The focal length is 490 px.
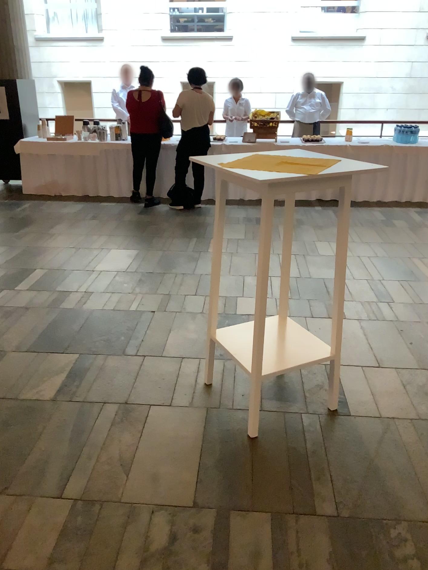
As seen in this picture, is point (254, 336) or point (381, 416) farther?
point (381, 416)

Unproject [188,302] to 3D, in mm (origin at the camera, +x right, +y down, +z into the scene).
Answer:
(-190, 126, 3557)

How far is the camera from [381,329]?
10.3 feet

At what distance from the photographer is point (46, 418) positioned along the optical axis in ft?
7.59

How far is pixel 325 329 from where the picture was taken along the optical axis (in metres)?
3.33

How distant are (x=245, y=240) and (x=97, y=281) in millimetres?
1577

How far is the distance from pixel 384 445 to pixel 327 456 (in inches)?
10.9

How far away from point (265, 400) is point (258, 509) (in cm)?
70

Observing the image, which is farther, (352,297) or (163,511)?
(352,297)

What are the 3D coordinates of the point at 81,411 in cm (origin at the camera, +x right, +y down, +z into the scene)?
(-65, 62, 237)

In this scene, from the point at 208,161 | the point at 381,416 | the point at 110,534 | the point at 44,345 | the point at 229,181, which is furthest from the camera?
the point at 44,345

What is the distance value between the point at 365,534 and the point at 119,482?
0.95 m

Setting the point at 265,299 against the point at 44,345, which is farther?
the point at 44,345

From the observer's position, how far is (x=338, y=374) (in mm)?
2605

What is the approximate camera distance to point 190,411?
2.38 meters

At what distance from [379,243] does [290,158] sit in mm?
3065

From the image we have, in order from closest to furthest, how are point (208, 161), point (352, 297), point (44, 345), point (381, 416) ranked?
point (208, 161) → point (381, 416) → point (44, 345) → point (352, 297)

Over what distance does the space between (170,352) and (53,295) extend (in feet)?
4.17

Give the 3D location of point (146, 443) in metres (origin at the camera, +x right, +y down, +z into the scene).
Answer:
(-0.30, 0.71, 2.17)

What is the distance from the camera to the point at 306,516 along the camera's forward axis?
180cm

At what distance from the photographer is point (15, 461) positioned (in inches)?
80.9

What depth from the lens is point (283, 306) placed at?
2.45m

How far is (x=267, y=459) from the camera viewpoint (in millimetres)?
2077
